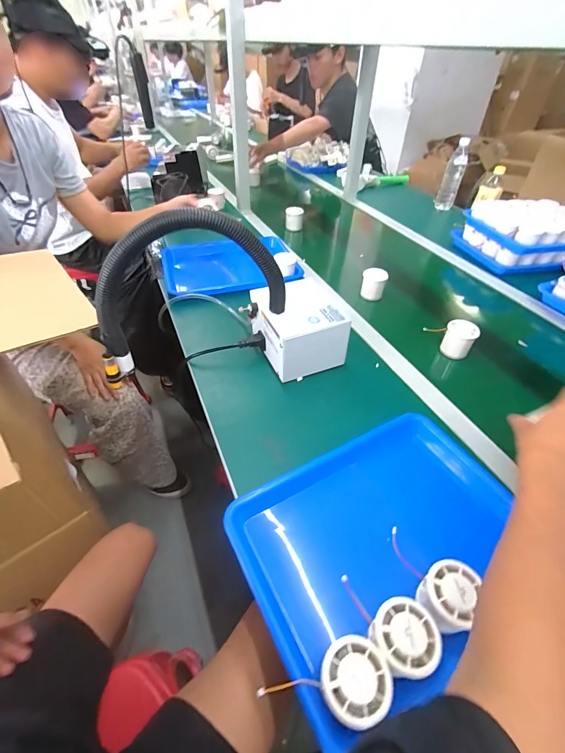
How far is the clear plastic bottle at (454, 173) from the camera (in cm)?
125.6
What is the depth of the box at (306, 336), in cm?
64.0
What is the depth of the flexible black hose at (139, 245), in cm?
51.8
